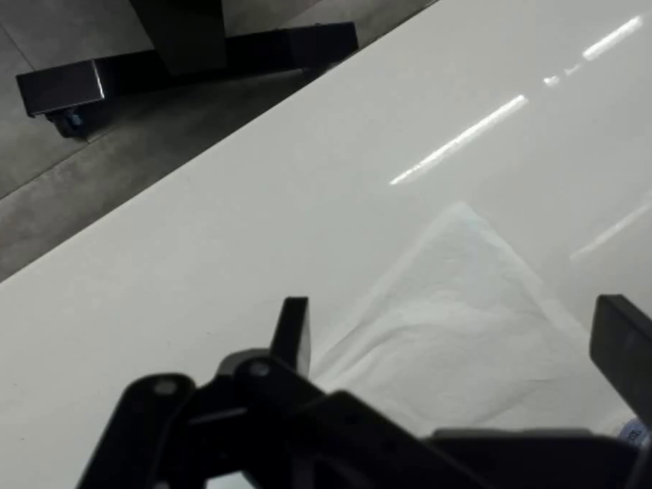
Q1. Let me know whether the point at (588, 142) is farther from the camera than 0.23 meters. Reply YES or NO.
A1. YES.

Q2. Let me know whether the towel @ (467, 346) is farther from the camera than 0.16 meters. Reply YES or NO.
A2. YES.

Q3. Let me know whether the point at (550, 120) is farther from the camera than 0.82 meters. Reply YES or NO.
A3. NO.

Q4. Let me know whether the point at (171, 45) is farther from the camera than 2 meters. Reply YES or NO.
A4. NO.

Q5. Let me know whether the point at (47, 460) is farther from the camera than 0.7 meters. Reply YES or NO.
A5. NO.

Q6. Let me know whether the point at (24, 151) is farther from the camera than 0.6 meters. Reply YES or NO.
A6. YES.

